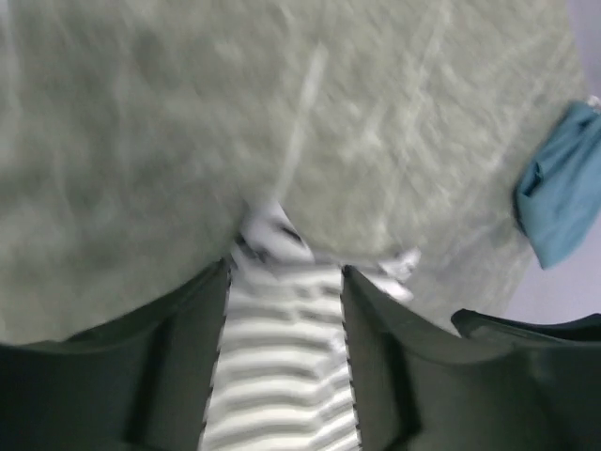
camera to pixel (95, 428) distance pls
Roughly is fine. About 0.06 m
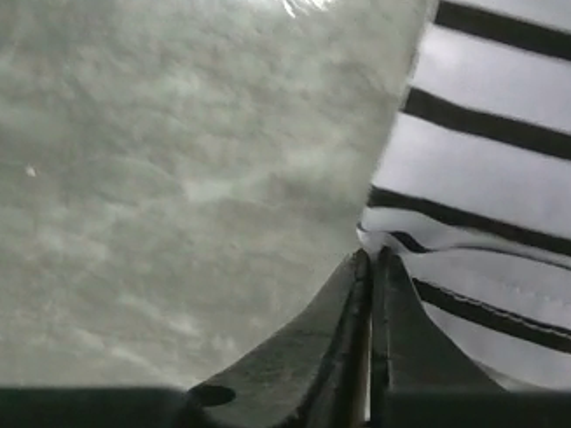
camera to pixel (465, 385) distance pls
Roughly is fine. About 0.08 m
